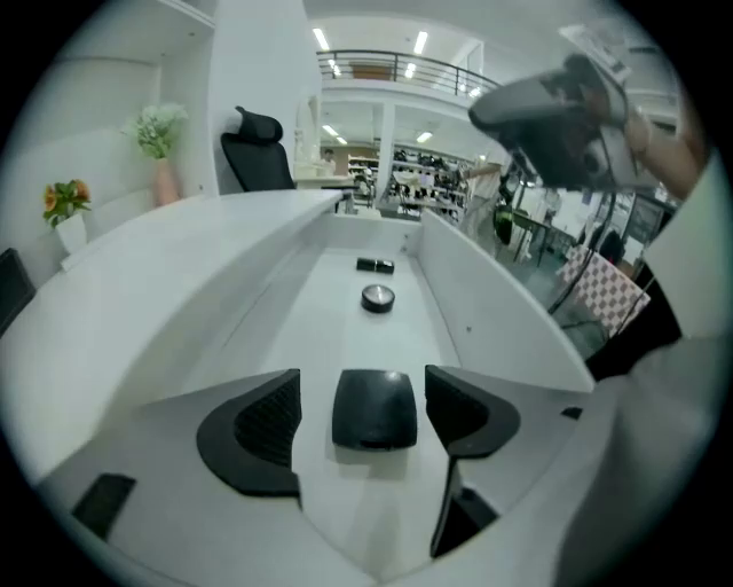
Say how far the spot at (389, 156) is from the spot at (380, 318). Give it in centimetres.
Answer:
409.6 centimetres.
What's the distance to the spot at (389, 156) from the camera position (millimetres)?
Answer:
3114 millimetres.
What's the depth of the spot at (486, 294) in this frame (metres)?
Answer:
0.153 metres.
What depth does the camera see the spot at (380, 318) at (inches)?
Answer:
9.2 inches.
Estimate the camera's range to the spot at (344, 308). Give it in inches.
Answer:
9.6 inches.
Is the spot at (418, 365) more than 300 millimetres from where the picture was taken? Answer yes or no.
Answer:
No.
